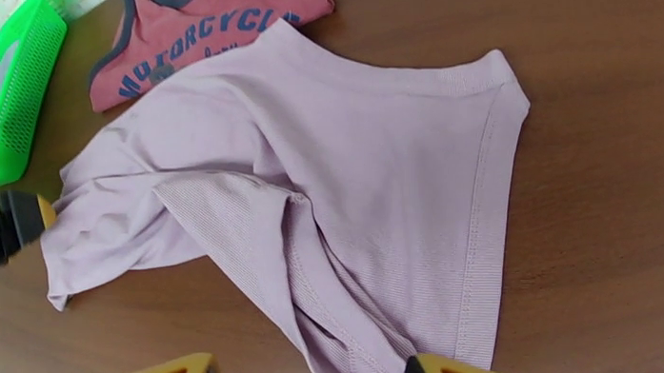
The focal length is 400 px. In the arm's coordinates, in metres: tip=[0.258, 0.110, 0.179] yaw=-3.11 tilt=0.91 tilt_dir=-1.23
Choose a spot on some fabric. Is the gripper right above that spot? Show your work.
Fabric: pixel (342, 186)
Spot straight below the gripper: (423, 326)
Error right in the image ≈ -0.053 m
Error up in the image ≈ 0.102 m
Image right, in the arm's axes = (cos(yaw), sin(yaw)) = (cos(-3.11), sin(-3.11)) = (-1.000, -0.032)
Image up, in the arm's axes = (-sin(yaw), cos(yaw)) = (0.032, -1.000)
Move = error right * image right + error up * image up = -0.053 * (-1.000, -0.032) + 0.102 * (0.032, -1.000) = (0.056, -0.100) m
New position = tip + move = (0.258, 0.110) + (0.056, -0.100) = (0.314, 0.010) m
Length of the move = sqrt(0.056^2 + (-0.100)^2) = 0.115 m
Lined up (within 0.02 m)? 0.115 >= 0.02, so no
